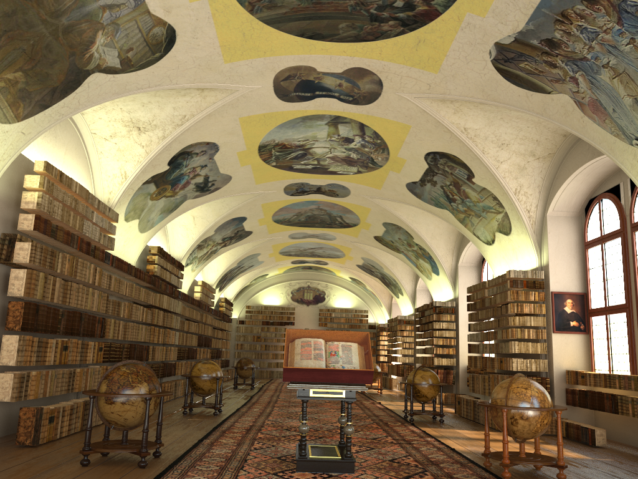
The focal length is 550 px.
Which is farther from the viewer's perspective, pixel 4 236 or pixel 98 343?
pixel 98 343

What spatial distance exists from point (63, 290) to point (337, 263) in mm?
24629

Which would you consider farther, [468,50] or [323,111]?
[323,111]

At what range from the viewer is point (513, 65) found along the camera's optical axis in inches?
386

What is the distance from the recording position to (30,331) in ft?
30.5

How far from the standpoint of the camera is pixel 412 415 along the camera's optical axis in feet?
46.8

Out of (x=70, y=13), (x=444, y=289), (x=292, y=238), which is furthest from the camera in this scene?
(x=292, y=238)

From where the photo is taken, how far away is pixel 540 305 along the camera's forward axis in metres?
13.4

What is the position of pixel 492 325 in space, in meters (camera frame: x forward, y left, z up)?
(14.61, -4.59, -1.97)

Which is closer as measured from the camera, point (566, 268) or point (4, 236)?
point (4, 236)

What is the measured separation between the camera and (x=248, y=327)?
37587mm

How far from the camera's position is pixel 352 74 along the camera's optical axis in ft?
38.5

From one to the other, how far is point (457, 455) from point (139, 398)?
528 centimetres

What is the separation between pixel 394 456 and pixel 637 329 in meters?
6.10

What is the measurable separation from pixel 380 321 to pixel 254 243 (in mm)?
14403

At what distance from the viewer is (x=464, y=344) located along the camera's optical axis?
20963 mm

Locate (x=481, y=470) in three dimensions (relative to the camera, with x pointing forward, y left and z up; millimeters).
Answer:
(8100, -2389, -3223)

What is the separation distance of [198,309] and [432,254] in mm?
10946

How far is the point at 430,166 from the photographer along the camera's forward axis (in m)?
15.3

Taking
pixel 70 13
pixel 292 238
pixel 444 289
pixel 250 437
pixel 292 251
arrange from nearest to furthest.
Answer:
pixel 70 13
pixel 250 437
pixel 444 289
pixel 292 238
pixel 292 251

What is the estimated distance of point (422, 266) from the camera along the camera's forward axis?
24.0 meters

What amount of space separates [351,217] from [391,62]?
40.8 feet

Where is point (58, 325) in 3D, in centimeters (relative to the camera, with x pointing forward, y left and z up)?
(1040, 491, -140)
